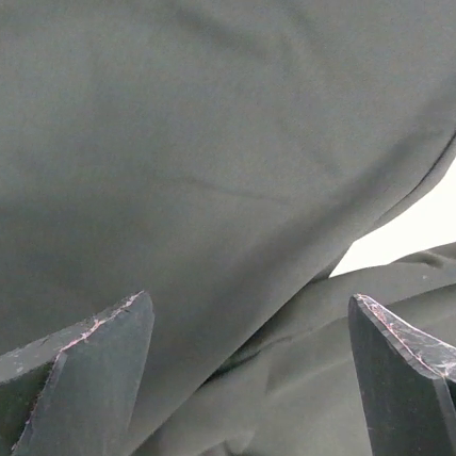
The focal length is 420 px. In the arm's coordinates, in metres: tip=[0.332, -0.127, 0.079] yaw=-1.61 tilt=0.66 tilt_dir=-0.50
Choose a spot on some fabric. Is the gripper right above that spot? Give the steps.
Fabric: at (194, 151)
Where the gripper would land: (212, 255)
Error right in the image ~ -0.006 m
Error up in the image ~ 0.050 m
Image right, in the arm's axes = (cos(yaw), sin(yaw)) = (cos(-1.61), sin(-1.61)) = (-0.039, -0.999)
Image up, in the arm's axes = (-sin(yaw), cos(yaw)) = (0.999, -0.039)
Move = error right * image right + error up * image up = -0.006 * (-0.039, -0.999) + 0.050 * (0.999, -0.039) = (0.050, 0.004) m
New position = tip + move = (0.332, -0.127) + (0.050, 0.004) = (0.382, -0.123) m
Length of the move = sqrt(0.050**2 + 0.004**2) = 0.050 m
Lined up (within 0.02 m)? 0.050 >= 0.02, so no
